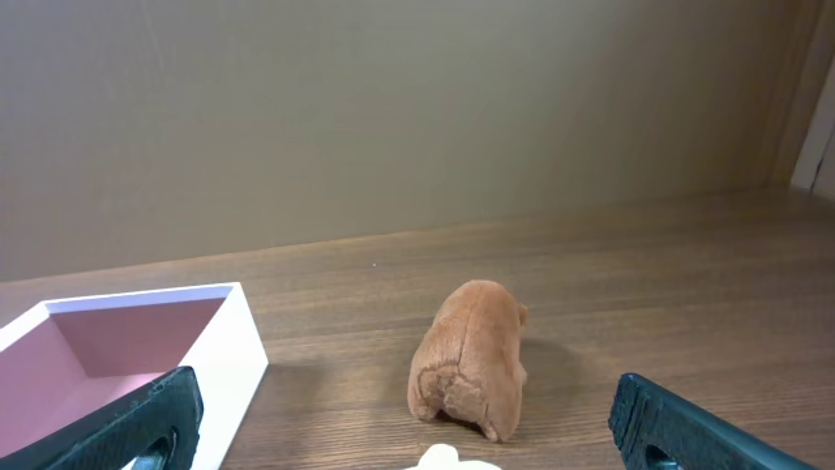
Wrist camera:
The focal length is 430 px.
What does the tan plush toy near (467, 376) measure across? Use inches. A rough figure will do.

About 3 in.

